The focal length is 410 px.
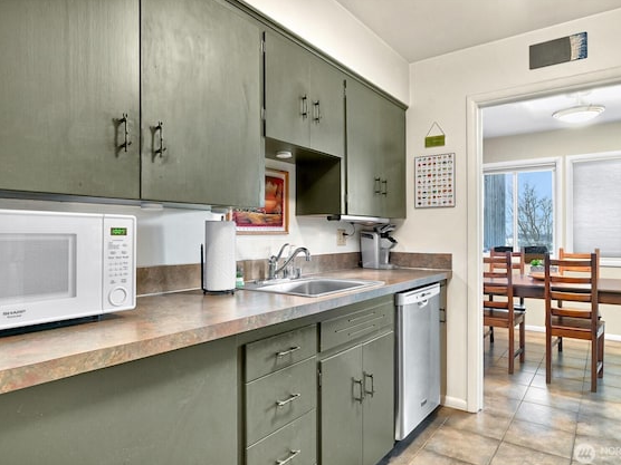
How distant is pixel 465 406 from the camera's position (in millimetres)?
2752

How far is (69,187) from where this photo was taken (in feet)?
3.79

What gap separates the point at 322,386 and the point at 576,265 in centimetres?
269

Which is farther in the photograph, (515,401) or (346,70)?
(515,401)

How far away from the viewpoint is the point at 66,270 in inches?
42.6

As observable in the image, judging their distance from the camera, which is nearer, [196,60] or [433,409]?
[196,60]

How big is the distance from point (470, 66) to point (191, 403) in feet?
8.92

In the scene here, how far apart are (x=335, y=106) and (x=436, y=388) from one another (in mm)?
1886

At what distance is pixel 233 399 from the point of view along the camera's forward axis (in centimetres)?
127

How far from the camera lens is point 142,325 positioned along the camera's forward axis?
1.16m

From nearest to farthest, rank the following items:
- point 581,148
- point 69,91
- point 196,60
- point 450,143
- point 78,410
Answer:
point 78,410
point 69,91
point 196,60
point 450,143
point 581,148

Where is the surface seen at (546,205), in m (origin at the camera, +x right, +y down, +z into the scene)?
(2.96, -0.34, 5.04)

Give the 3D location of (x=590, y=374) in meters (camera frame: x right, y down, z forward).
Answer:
(2.39, 1.21, 3.43)

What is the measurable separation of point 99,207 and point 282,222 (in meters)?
1.10

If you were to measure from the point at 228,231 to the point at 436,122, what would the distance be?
1924 millimetres

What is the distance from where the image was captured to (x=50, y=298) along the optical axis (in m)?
1.05

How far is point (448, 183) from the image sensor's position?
9.38ft

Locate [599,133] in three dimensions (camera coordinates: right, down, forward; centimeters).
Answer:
(334, -115, 463)

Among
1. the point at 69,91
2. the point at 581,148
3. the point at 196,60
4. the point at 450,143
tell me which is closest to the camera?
the point at 69,91

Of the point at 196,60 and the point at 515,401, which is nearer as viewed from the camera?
the point at 196,60

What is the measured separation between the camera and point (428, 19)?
2.44m

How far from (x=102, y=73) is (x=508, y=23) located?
235 centimetres

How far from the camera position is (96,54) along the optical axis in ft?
3.94
